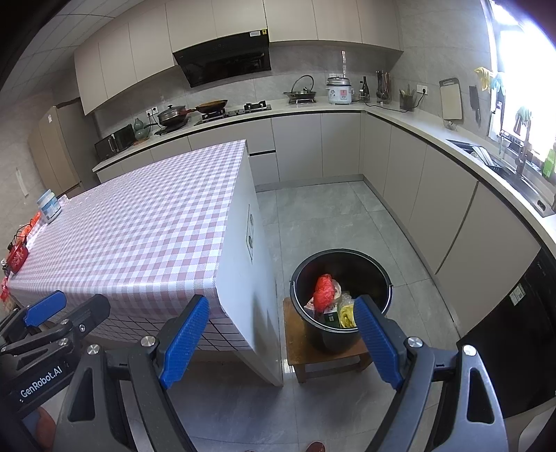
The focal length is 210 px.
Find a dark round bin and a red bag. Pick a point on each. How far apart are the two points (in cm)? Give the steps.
Dark round bin: at (360, 275), depth ≈ 56.2 cm
Red bag: at (323, 297), depth ≈ 52.1 cm
Offset in the image plane ≈ 12.4 cm
Depth offset = 56.2 - 52.1 = 4.1 cm
Distance = √(offset in the image plane² + depth offset²) = √(12.4² + 4.1²) = 13.1 cm
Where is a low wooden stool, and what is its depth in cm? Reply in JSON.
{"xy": [302, 353], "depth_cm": 59.1}
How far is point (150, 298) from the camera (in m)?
0.276
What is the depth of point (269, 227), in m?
1.731
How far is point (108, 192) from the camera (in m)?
0.656
